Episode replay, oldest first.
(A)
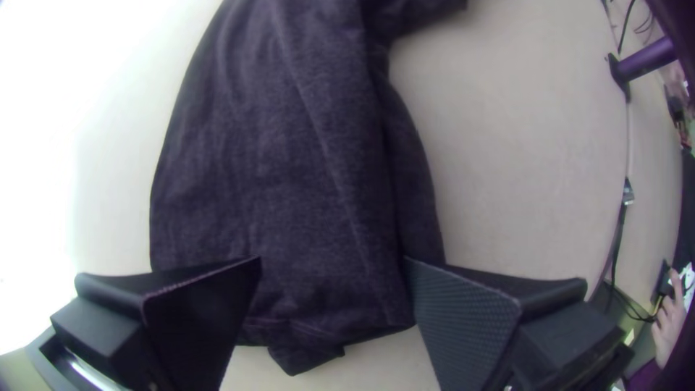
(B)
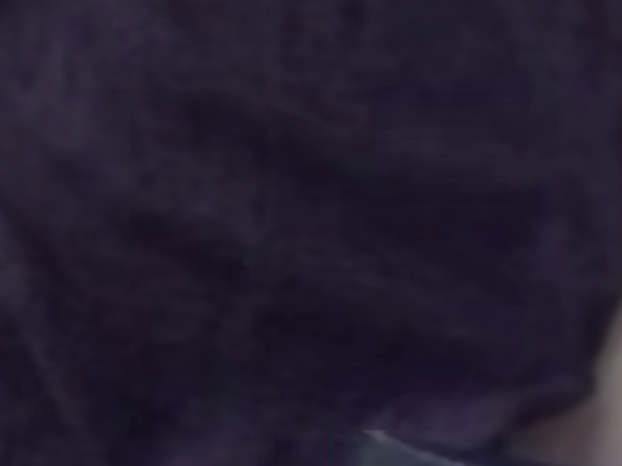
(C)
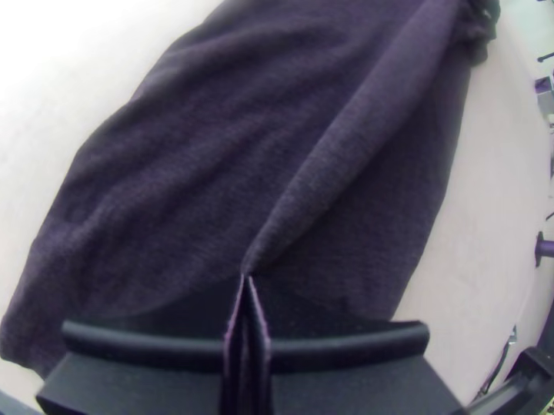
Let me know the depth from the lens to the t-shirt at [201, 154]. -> 13.3 cm.
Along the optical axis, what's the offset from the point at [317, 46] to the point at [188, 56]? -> -2.7 cm.
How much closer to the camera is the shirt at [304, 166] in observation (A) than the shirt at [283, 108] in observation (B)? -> 4.3 cm.
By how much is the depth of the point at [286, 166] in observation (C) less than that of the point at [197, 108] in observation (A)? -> 2.9 cm.
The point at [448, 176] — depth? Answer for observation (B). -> 17.8 cm.
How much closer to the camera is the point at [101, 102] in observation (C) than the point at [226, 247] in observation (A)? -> 4.3 cm.
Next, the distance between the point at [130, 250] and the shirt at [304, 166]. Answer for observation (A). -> 23.3 cm.
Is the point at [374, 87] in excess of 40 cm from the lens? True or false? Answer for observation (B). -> False.
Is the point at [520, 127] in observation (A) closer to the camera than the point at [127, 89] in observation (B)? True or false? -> True.
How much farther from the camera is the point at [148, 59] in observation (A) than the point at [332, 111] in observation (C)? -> 4.9 cm.
